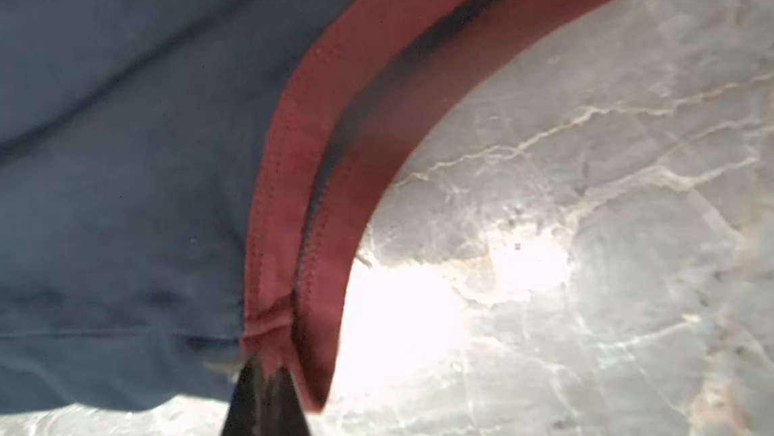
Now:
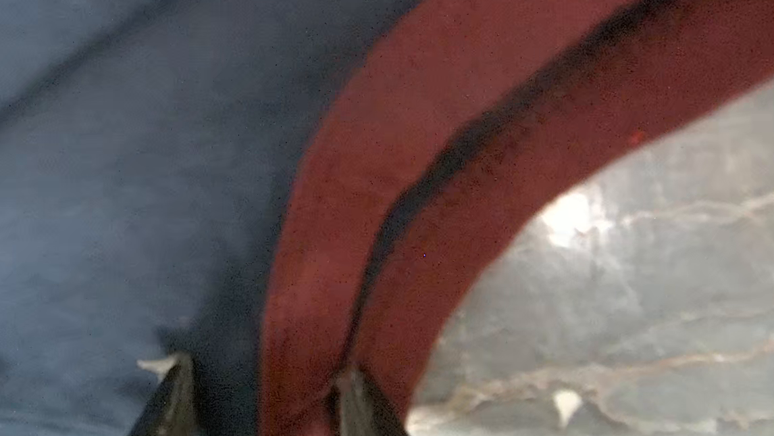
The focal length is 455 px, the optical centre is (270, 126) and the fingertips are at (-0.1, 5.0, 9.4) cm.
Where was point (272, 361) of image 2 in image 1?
[251, 270]
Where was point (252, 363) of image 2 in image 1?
[238, 277]
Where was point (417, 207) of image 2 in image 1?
[339, 156]
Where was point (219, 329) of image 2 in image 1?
[217, 247]
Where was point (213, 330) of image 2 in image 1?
[212, 248]
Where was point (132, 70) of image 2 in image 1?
[165, 76]
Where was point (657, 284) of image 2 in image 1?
[482, 200]
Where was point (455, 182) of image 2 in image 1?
[357, 140]
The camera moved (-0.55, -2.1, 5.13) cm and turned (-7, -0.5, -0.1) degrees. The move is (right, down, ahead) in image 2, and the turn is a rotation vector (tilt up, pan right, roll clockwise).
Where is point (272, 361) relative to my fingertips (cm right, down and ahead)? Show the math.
Same point in image 1: (251, 270)
Lens distortion: small
Without the rotation = (251, 270) rotated by (7, 0.5, 0.1) degrees = (255, 211)
Parallax in y = 211 - 361 = -150 px
Pixels from centre = 211 - 126 = 85 px
Depth = (focal length × move down - pixels from centre × move ahead) / parallax = (455 × (-2.1) - 85 × 5.13) / (-150) = (-955.5 - 436.05) / (-150) = -1391.55 / (-150) = 9.3 cm
Right of the camera ≈ 0.0 cm
Down from the camera ≈ 4.5 cm
Offset = (right, down, depth) - fingertips = (0.0, 4.5, 9.3) - (-0.1, 5.0, 9.4) = (0.1, -0.5, -0.1) cm
Between the fingers? yes
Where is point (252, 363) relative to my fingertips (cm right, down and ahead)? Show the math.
Same point in image 1: (238, 277)
Lens distortion: small
Without the rotation = (238, 277) rotated by (7, 0.5, 0.1) degrees = (243, 217)
Parallax in y = 217 - 363 = -146 px
Pixels from centre = 217 - 126 = 91 px
Depth = (focal length × move down - pixels from centre × move ahead) / parallax = (455 × (-2.1) - 91 × 5.13) / (-146) = (-955.5 - 466.83) / (-146) = -1422.33 / (-146) = 9.7 cm
Right of the camera ≈ -0.4 cm
Down from the camera ≈ 4.7 cm
Offset = (right, down, depth) - fingertips = (-0.4, 4.7, 9.7) - (-0.1, 5.0, 9.4) = (-0.3, -0.3, 0.3) cm
Between the fingers? yes
